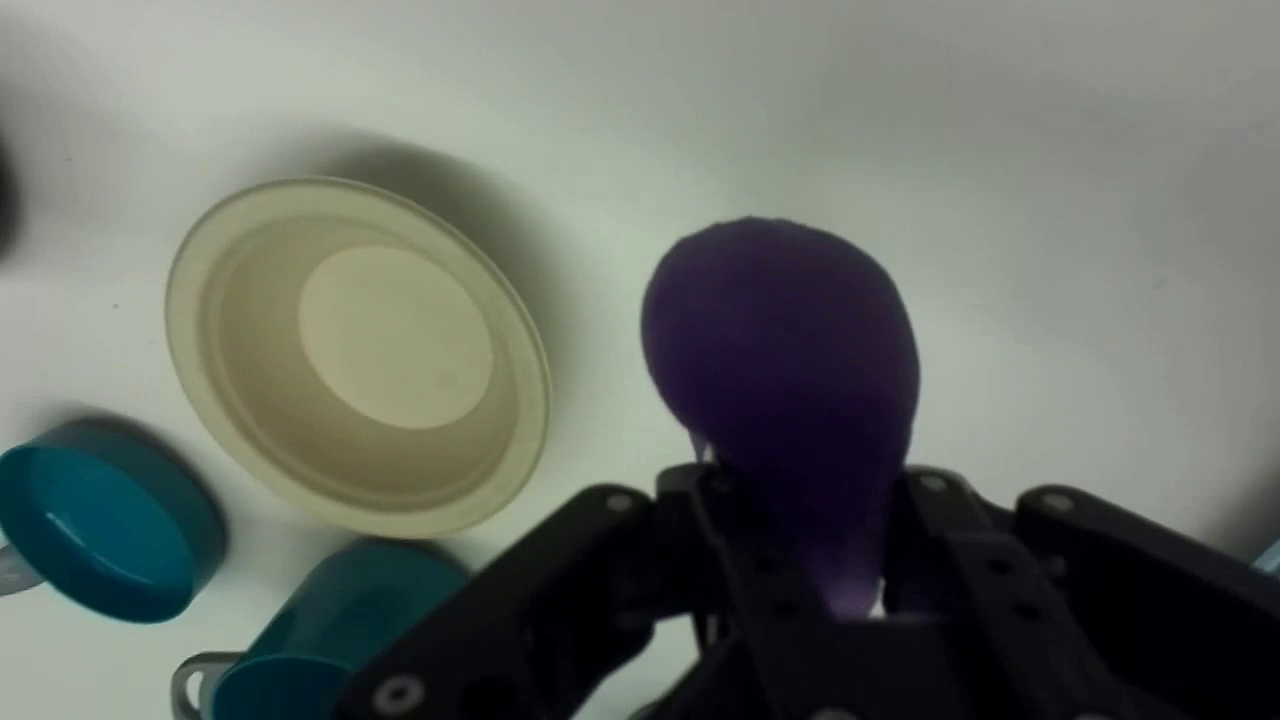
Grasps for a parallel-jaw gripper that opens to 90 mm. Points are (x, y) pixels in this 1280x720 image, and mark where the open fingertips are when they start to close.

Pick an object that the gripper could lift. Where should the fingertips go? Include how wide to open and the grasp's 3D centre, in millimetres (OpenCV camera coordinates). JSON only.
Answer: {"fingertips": [[378, 354], [495, 202]], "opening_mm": 90, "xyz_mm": [-85, -32, 295]}

